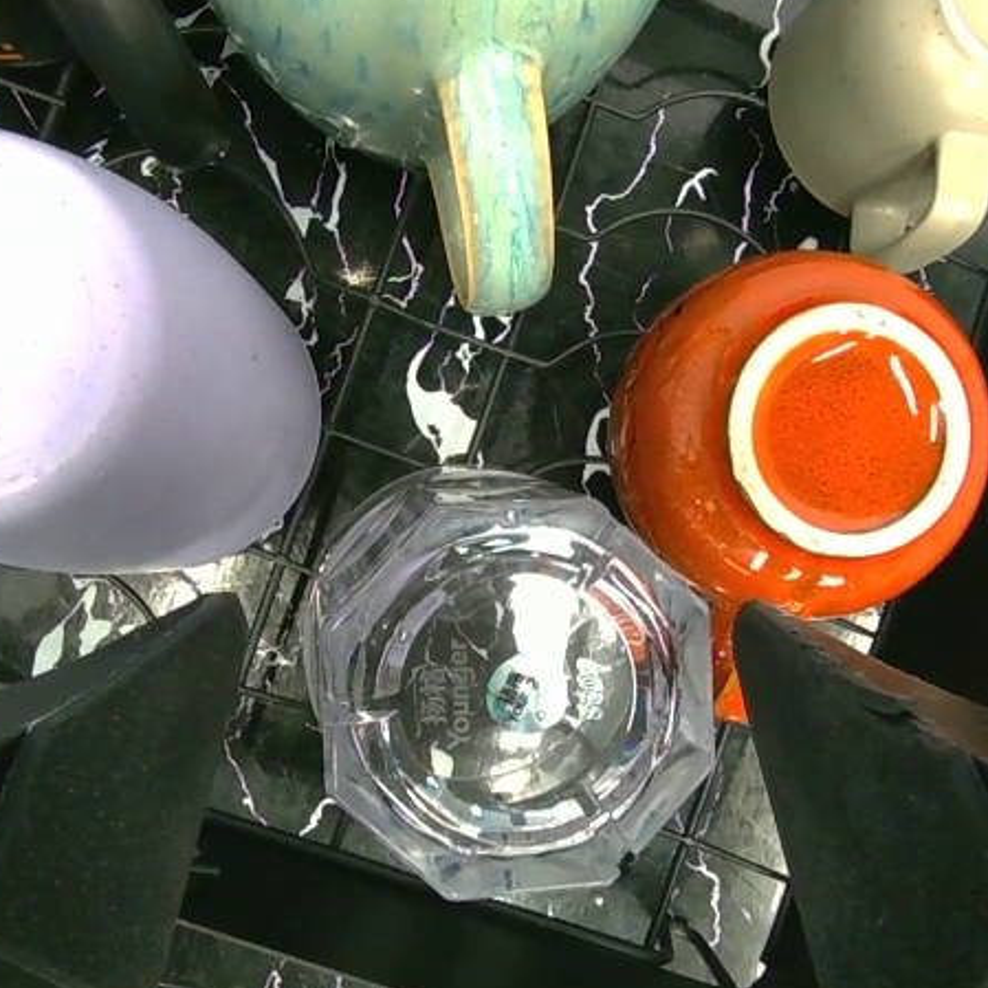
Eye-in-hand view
- If you want to line up with the lavender cup at (20, 346), is it a left or a right move?
- Pretty sure it's left.
